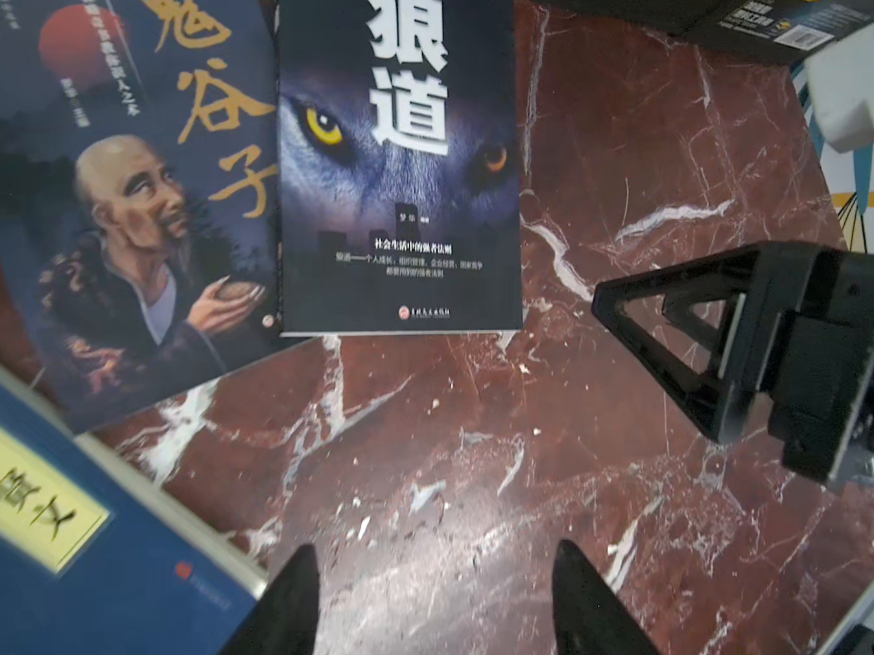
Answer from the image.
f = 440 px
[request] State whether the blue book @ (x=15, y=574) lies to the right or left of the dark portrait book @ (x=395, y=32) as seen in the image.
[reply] left
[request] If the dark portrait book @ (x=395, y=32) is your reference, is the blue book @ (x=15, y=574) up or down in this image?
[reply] down
